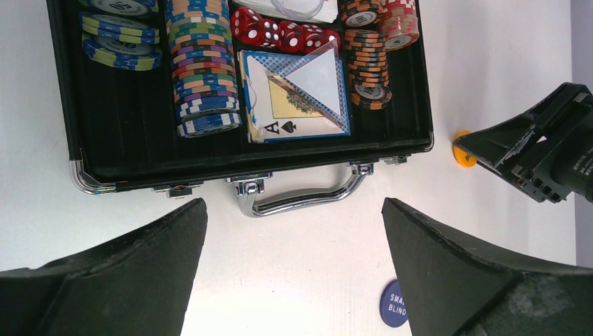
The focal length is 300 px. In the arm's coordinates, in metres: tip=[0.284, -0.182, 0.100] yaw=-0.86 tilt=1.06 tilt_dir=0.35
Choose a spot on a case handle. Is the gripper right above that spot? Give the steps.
Case handle: at (295, 199)
Spot straight below the gripper: (230, 200)
Error right in the picture: about 0.054 m
Error up in the picture: about 0.000 m
Picture right, in the arm's axes = (cos(yaw), sin(yaw)) = (cos(-0.86), sin(-0.86)) = (0.652, -0.758)
Picture up, in the arm's axes = (-sin(yaw), cos(yaw)) = (0.758, 0.652)
Move = error right * picture right + error up * picture up = 0.054 * (0.652, -0.758) + 0.000 * (0.758, 0.652) = (0.035, -0.041) m
Target = tip + move = (0.284, -0.182) + (0.035, -0.041) = (0.319, -0.223) m
Distance to move = sqrt(0.035^2 + (-0.041)^2) = 0.054 m
Lined up (within 0.02 m)? 0.054 >= 0.02, so no
